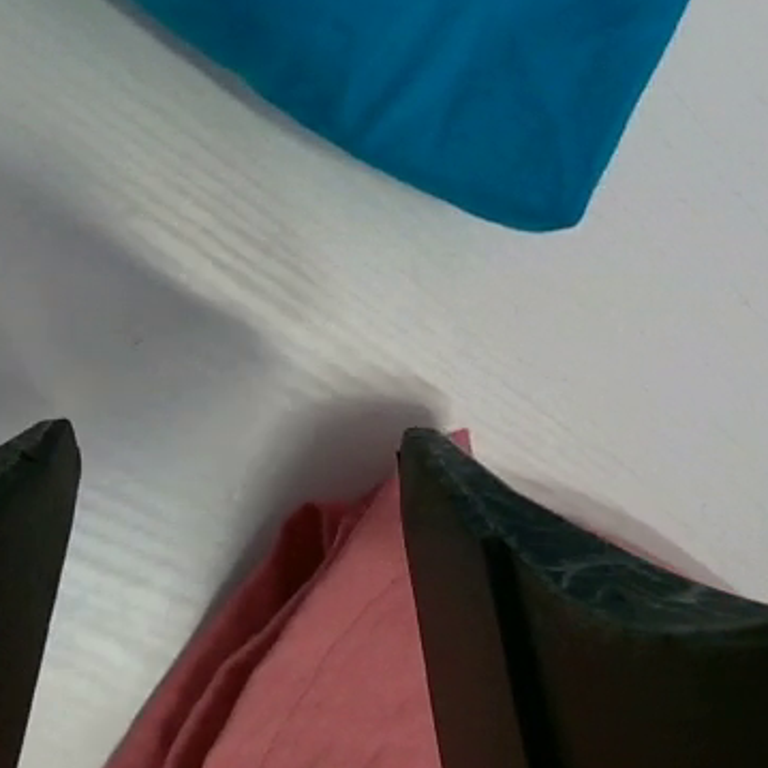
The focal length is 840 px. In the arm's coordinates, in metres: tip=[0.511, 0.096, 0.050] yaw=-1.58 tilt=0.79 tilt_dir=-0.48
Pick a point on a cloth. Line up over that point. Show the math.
Cloth: pixel (287, 739)
Spot straight below the gripper: (184, 407)
Offset right in the picture ≈ 0.024 m
Offset up in the picture ≈ -0.085 m
Picture right, in the arm's axes = (cos(yaw), sin(yaw)) = (cos(-1.58), sin(-1.58)) = (-0.009, -1.000)
Picture up, in the arm's axes = (-sin(yaw), cos(yaw)) = (1.000, -0.009)
Move = offset right × picture right + offset up × picture up = 0.024 × (-0.009, -1.000) + (-0.085) × (1.000, -0.009) = (-0.085, -0.023) m
New position = tip + move = (0.511, 0.096) + (-0.085, -0.023) = (0.426, 0.073) m
Distance to move = √((-0.085)² + (-0.023)²) = 0.088 m
Lined up already (within 0.02 m)? 0.088 ≥ 0.02, so no
